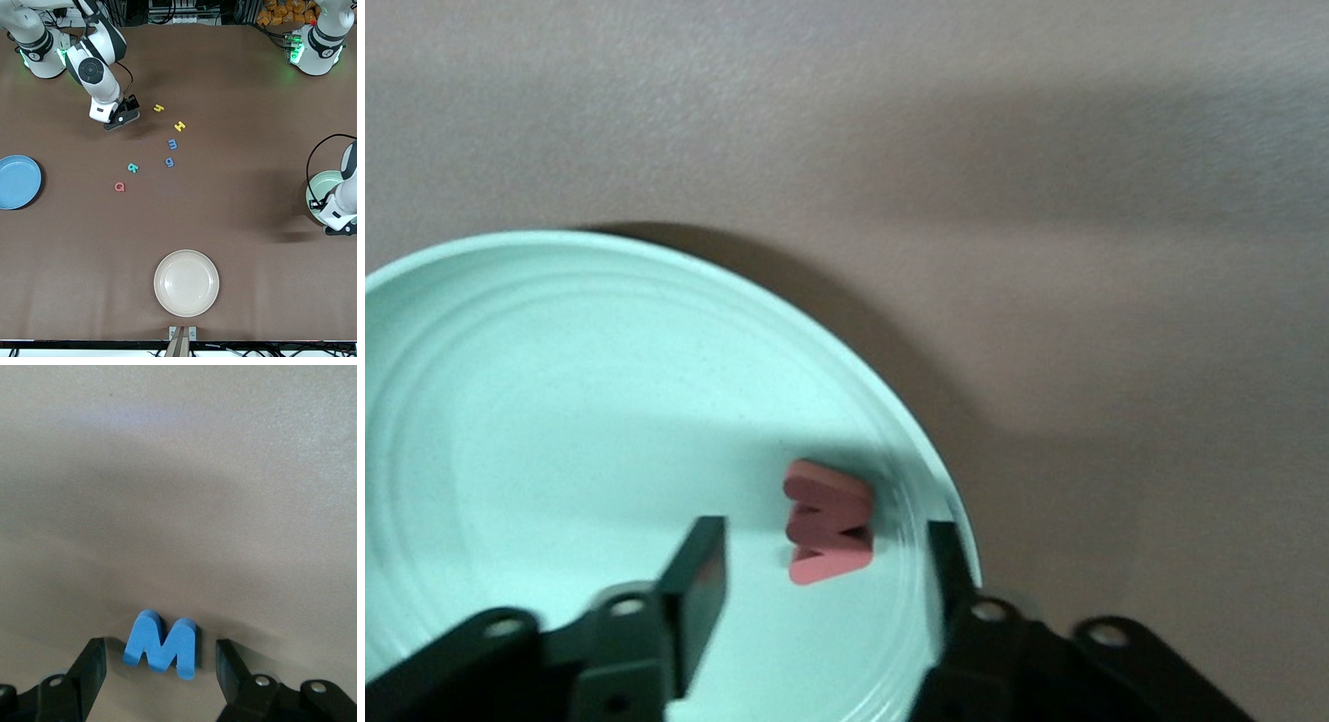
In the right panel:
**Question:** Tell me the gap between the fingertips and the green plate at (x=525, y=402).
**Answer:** 98 millimetres

